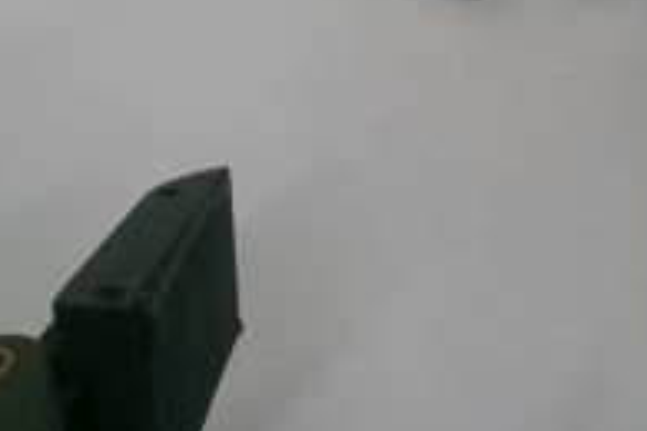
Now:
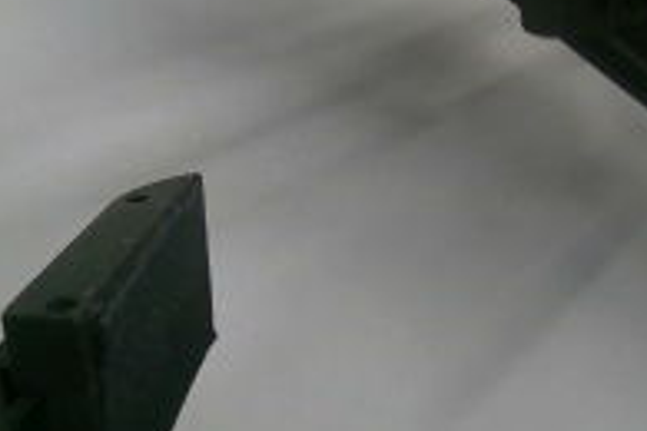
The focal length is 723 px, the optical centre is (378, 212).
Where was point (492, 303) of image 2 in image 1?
[571, 184]
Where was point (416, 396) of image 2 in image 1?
[505, 284]
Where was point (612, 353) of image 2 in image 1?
out of view
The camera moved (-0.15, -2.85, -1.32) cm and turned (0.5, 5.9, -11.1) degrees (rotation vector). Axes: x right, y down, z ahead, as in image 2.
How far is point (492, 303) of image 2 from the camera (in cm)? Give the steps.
In image 1: (571, 184)
Lens distortion: small
Corrected for the turn = (571, 184) rotated by (-0.5, -5.9, 11.1) degrees = (495, 221)
Shift in y = 221 - 303 = -82 px
Pixels from centre = 221 - 212 = 9 px
Depth = (focal length × move down - pixels from centre × move ahead) / shift = (723 × (-2.85) - 9 × (-1.32)) / (-82) = (-2060.55 - (-11.88)) / (-82) = -2048.67 / (-82) = 25.0 cm
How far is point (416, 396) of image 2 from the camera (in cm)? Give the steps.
In image 1: (505, 284)
Lens distortion: small
Corrected for the turn = (505, 284) rotated by (-0.5, -5.9, 11.1) degrees = (413, 305)
Shift in y = 305 - 396 = -91 px
Pixels from centre = 305 - 212 = 93 px
Depth = (focal length × move down - pixels from centre × move ahead) / shift = (723 × (-2.85) - 93 × (-1.32)) / (-91) = (-2060.55 - (-122.76)) / (-91) = -1937.79 / (-91) = 21.3 cm
